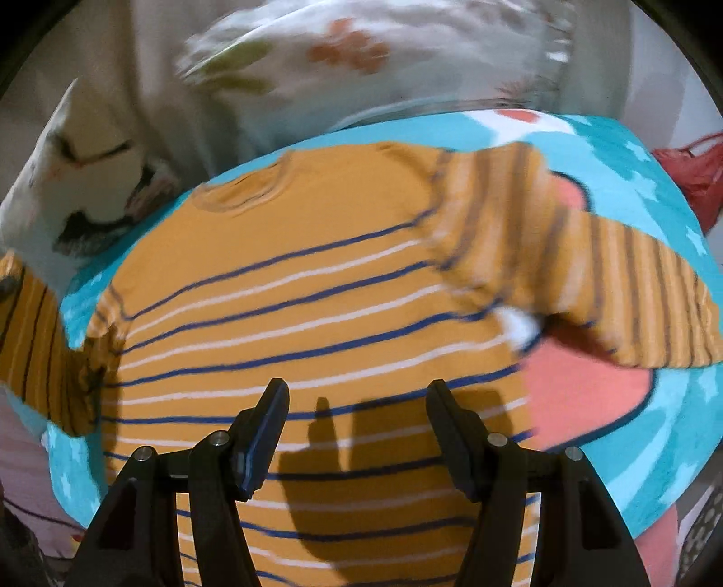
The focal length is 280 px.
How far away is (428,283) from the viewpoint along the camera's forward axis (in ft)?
0.577

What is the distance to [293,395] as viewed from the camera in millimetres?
172

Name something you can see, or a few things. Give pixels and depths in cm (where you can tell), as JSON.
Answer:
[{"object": "orange sweater", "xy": [316, 294], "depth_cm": 19.7}, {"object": "turquoise blanket", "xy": [655, 407]}]

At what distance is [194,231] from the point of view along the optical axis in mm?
259

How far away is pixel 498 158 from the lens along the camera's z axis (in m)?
0.186

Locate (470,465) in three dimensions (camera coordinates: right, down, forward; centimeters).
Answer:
(3.2, 4.4, 6.5)

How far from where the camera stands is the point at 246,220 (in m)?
0.247

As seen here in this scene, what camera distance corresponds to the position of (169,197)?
1.072 ft

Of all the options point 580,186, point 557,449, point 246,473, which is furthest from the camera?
point 580,186

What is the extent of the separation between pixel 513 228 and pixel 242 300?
215mm

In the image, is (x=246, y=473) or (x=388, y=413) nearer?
(x=246, y=473)

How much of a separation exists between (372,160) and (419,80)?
5.03 inches

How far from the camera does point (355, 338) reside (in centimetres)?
17.8

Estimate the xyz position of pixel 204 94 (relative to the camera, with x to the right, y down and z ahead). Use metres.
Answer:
(-0.194, -0.274, 0.231)

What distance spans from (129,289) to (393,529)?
0.360 m

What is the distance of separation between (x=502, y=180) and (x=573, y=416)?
0.181 metres

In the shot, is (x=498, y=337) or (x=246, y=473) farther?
(x=498, y=337)

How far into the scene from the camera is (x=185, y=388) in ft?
0.618
